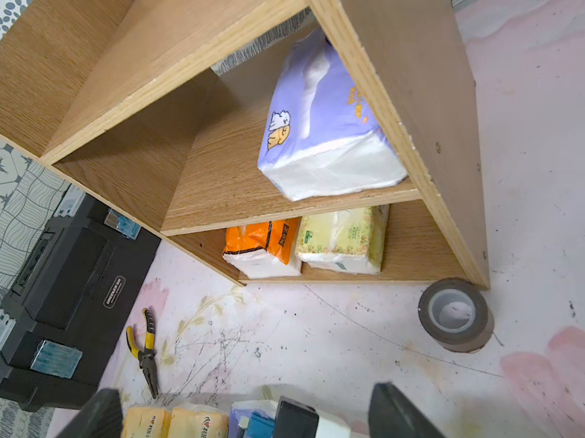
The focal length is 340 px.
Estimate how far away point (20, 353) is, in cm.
56.5
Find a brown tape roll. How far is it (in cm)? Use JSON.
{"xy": [452, 310], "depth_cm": 31.6}
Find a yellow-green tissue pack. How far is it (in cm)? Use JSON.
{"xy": [340, 237], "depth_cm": 38.2}
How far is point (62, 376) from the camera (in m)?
0.603
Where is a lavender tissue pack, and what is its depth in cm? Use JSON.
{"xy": [326, 152], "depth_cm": 22.2}
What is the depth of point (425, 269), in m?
0.351
